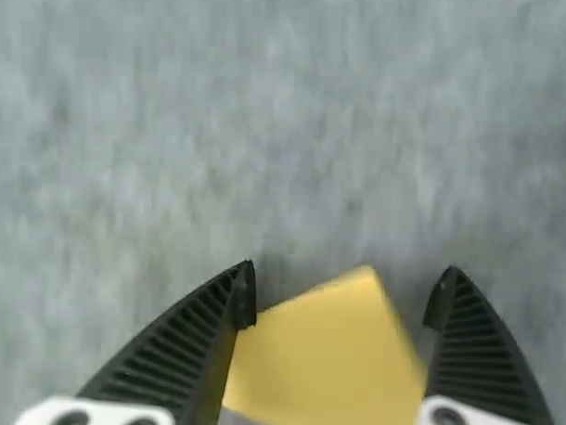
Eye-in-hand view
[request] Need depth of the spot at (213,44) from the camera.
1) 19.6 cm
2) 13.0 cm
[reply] 2
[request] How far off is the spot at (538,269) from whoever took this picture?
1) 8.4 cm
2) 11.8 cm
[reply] 2
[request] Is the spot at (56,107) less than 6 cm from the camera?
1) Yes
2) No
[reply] 2
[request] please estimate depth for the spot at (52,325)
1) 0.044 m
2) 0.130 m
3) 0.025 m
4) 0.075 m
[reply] 2
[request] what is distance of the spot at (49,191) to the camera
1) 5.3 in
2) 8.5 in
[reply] 1
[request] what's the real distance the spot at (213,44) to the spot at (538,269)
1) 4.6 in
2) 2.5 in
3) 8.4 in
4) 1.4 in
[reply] 1
